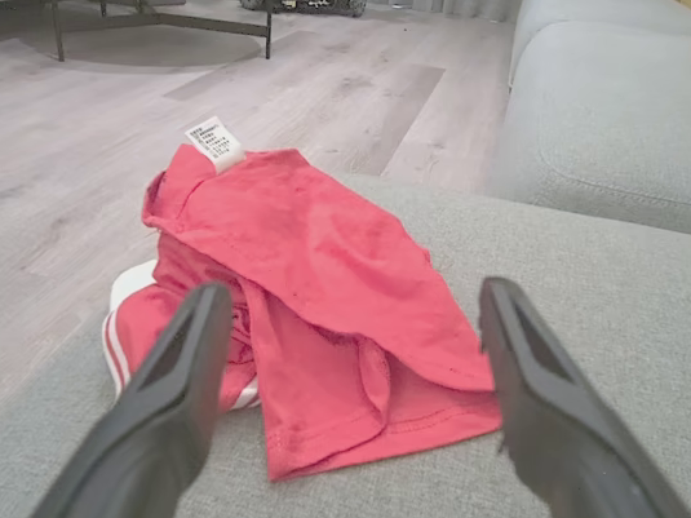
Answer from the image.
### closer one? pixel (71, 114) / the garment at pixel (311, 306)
garment at pixel (311, 306)

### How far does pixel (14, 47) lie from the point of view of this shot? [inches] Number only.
86.0

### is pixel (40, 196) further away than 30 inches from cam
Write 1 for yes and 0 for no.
1

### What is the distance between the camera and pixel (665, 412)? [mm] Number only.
308

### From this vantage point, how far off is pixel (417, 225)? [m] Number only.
0.474

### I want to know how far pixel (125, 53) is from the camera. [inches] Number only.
87.8

